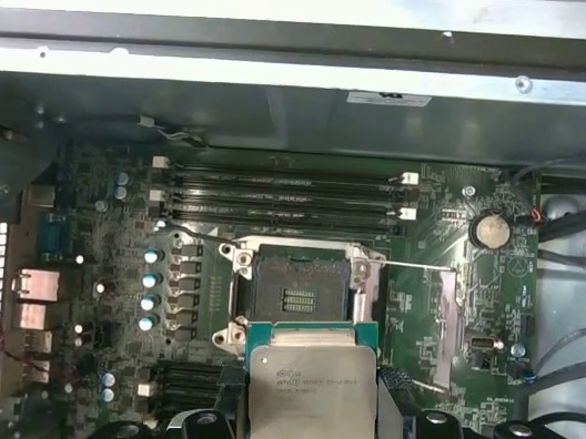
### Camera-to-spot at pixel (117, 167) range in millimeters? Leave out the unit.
281

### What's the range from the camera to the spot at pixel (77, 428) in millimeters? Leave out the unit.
276

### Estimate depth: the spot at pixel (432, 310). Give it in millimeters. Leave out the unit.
272

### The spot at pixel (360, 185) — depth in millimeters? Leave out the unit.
274

